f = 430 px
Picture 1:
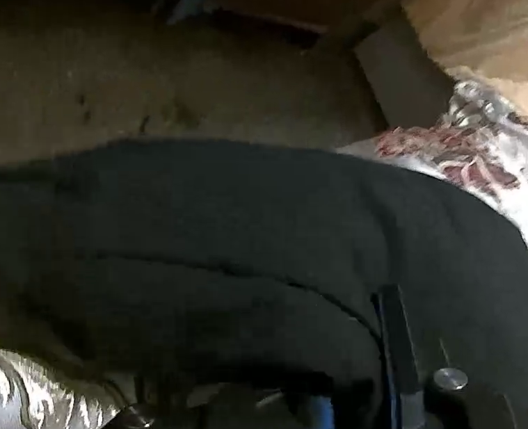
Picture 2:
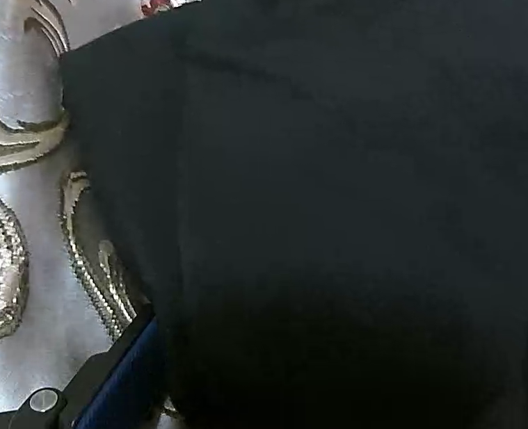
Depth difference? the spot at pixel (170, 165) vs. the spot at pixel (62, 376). ~28 mm.
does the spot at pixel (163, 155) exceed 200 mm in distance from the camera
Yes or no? No.
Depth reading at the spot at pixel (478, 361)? ~95 mm.
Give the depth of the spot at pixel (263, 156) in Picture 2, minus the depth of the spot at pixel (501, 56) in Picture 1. -783 mm.
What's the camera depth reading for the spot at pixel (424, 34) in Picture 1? ~1039 mm.
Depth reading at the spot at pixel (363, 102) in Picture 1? ~1179 mm.
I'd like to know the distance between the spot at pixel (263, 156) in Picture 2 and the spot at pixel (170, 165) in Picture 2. ~25 mm.
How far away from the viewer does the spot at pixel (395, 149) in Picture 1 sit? ~312 mm.
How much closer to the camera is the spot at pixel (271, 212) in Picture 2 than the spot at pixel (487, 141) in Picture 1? 246 mm.
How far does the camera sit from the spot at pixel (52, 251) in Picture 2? ~96 mm.
